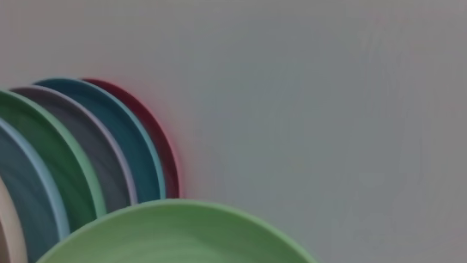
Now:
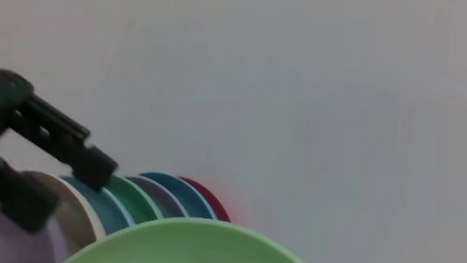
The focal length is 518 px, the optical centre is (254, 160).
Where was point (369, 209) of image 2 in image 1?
[327, 136]
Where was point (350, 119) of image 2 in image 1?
[312, 26]
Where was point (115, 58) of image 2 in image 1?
out of view
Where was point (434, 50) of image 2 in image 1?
out of view
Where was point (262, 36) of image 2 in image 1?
out of view
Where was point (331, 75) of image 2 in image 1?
out of view
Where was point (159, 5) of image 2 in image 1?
out of view
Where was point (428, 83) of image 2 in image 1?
out of view
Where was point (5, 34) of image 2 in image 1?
out of view
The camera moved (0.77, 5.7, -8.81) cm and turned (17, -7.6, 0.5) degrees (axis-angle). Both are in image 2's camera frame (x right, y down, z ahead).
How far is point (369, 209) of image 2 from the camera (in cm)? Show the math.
Match in image 1: (327, 136)
Lens distortion: small
Without the rotation = (327, 136) rotated by (-17, 7.6, -0.5) degrees = (403, 293)
Parallax in y = 293 - 209 = 84 px
Pixels from centre = 293 - 160 = 133 px
Depth = (focal length * move down - pixels from centre * move ahead) / parallax = (518 * 5.7 - 133 * (-8.81)) / 84 = (2952.6 - (-1171.73)) / 84 = 4124.33 / 84 = 49.1 cm
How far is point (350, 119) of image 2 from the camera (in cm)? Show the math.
Match in image 1: (312, 26)
Lens distortion: small
Without the rotation = (312, 26) rotated by (-17, 7.6, -0.5) degrees = (380, 181)
Parallax in y = 181 - 119 = 62 px
Pixels from centre = 181 - 160 = 21 px
Depth = (focal length * move down - pixels from centre * move ahead) / parallax = (518 * 5.7 - 21 * (-8.81)) / 62 = (2952.6 - (-185.01)) / 62 = 3137.61 / 62 = 50.6 cm
